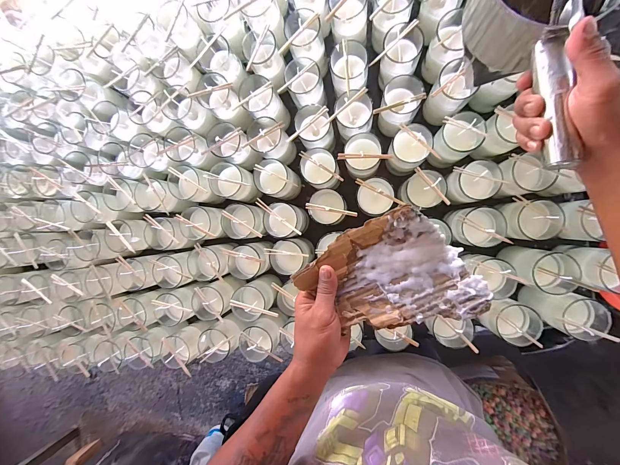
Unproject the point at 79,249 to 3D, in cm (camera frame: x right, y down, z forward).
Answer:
(-47.8, 3.6, 57.9)

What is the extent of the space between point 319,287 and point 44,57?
2.653ft

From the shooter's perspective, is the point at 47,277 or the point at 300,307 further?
the point at 47,277

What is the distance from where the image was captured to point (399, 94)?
512mm

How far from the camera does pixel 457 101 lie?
0.482 m

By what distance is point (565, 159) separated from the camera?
10.46 inches

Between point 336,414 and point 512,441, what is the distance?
3.429 ft

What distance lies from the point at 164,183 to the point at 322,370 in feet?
1.513

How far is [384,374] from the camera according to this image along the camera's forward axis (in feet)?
1.768

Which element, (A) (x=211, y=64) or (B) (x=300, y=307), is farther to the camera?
(A) (x=211, y=64)

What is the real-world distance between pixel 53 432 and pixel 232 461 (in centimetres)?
188.5

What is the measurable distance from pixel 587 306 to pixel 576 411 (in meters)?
1.145

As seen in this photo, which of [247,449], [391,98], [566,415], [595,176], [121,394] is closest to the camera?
[595,176]

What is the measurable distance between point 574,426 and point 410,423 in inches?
55.40

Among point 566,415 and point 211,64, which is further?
point 566,415

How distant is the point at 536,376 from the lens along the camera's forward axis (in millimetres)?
1250

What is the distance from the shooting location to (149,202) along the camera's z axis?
58.3 centimetres

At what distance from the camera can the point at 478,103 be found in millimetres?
524

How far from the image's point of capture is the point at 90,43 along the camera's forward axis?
0.587m

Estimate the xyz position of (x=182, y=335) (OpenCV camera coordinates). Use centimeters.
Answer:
(-26.6, 21.5, 58.0)

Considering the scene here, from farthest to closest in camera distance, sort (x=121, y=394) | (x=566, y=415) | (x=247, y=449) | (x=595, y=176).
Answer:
(x=121, y=394) → (x=566, y=415) → (x=247, y=449) → (x=595, y=176)

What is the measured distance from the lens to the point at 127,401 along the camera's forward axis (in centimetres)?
147.1

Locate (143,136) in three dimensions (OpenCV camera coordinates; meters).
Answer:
(-0.332, -0.191, 0.556)
